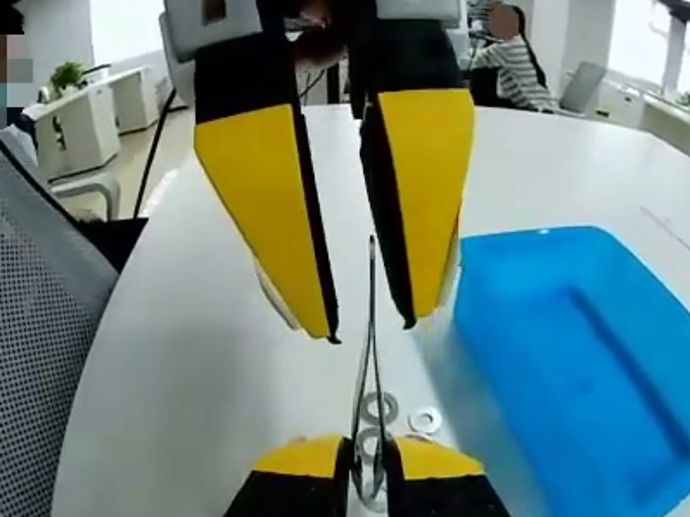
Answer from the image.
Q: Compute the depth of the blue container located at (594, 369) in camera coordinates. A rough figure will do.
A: around 171 mm
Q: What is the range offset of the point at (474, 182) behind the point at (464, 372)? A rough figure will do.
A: around 198 mm
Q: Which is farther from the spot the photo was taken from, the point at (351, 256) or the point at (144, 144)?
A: the point at (144, 144)
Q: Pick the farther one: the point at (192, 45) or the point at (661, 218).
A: the point at (661, 218)
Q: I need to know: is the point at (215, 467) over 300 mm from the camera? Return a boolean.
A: false
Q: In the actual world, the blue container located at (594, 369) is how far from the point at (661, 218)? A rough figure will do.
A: around 320 mm
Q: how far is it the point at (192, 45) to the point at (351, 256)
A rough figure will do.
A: around 210 mm
